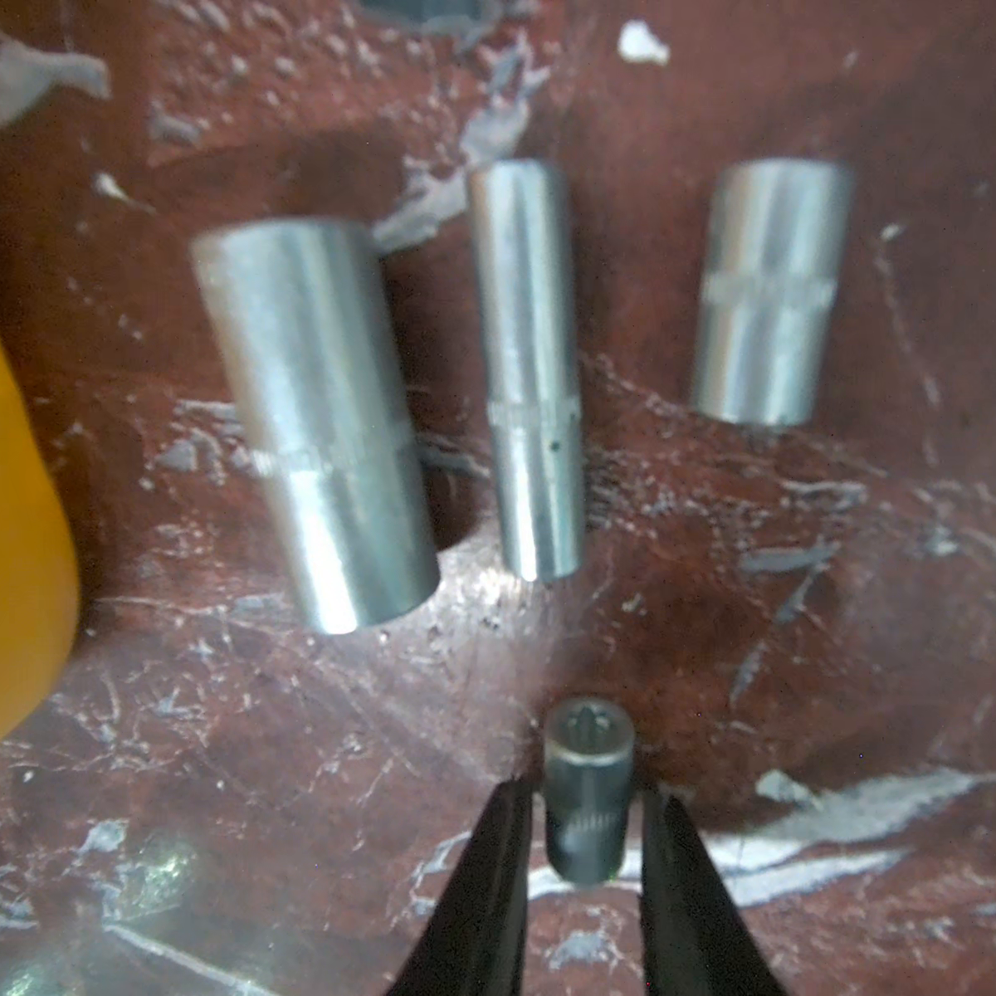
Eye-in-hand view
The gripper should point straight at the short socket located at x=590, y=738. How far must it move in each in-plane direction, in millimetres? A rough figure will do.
right by 1 mm / up by 18 mm

